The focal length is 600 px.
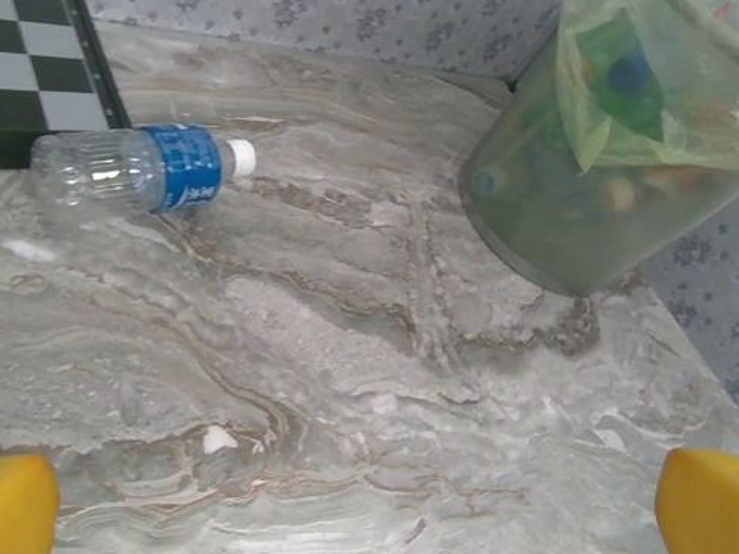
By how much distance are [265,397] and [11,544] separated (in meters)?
0.337

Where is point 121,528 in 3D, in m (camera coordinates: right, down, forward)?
(-0.137, 0.139, 0.327)

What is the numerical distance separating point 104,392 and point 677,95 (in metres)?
0.450

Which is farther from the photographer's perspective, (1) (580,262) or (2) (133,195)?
(1) (580,262)

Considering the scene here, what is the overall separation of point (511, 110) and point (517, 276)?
6.65 inches

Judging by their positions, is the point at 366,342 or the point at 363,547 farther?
the point at 366,342

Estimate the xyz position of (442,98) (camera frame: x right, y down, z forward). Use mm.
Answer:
(95, -233, 782)

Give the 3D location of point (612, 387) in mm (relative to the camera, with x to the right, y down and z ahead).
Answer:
(238, 108, 599)

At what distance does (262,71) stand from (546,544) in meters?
0.518

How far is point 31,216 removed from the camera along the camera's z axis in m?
0.407

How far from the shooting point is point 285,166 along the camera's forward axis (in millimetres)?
561

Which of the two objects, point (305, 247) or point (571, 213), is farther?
point (571, 213)

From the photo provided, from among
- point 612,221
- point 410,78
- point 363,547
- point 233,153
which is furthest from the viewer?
point 410,78

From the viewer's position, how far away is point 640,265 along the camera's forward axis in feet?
2.755

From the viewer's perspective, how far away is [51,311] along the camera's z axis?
1.233 feet

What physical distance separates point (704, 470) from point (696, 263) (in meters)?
0.797

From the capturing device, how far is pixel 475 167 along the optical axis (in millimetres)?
651

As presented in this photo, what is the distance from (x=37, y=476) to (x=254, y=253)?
1.315 feet

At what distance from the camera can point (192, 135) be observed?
435 mm

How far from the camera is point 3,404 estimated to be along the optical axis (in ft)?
1.091

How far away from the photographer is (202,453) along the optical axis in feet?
1.220

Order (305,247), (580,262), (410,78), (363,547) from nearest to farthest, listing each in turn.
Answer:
(363,547), (305,247), (580,262), (410,78)

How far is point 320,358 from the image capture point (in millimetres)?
455
